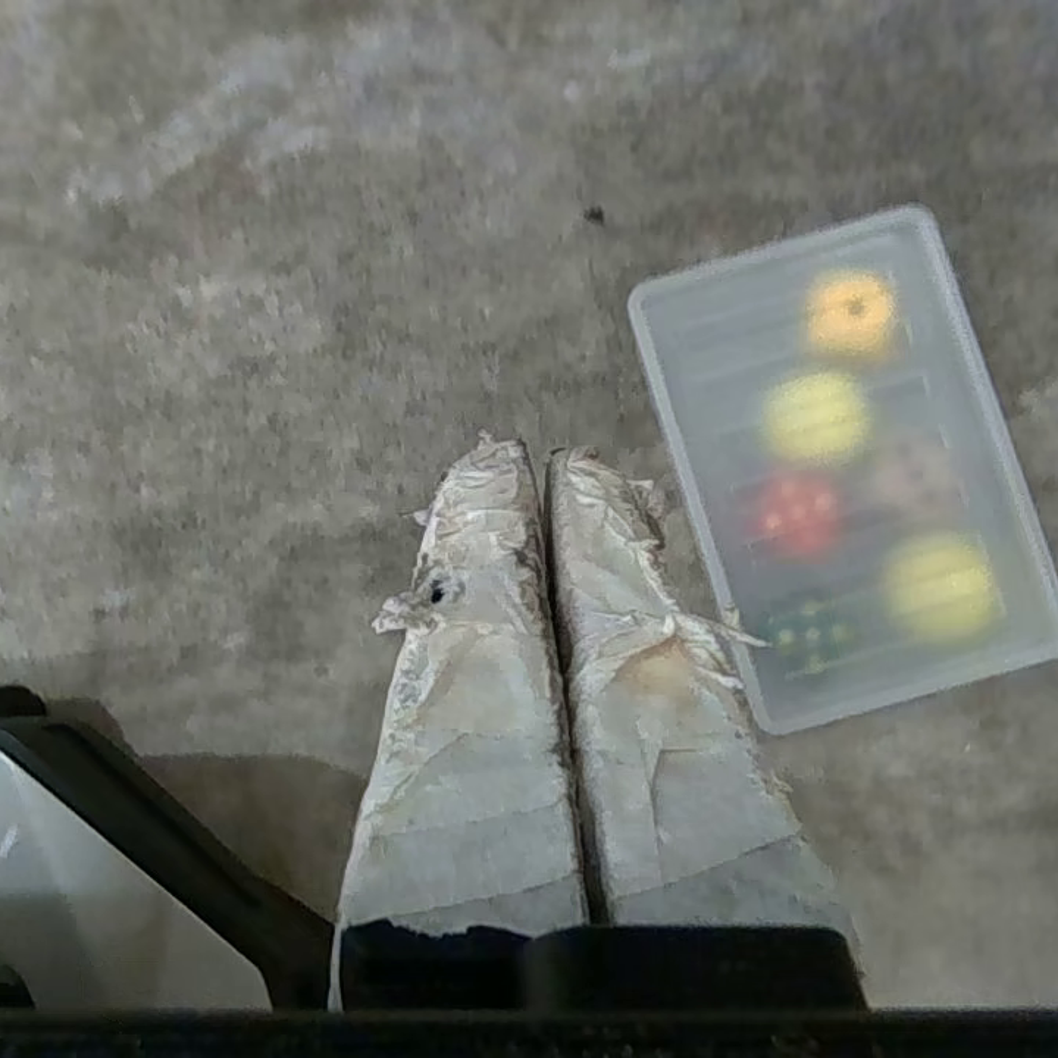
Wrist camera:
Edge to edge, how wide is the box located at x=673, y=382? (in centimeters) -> It measures about 18.8 cm.
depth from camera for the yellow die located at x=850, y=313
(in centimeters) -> Looks like 56.6 cm.
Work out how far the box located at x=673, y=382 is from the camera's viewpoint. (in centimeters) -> Close to 56.2 cm.
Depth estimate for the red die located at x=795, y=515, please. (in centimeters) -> Around 56.7 cm.
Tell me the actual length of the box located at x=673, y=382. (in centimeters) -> 27.7 cm end to end.
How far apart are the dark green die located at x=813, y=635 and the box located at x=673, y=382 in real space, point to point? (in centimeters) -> Just about 17.2 cm.
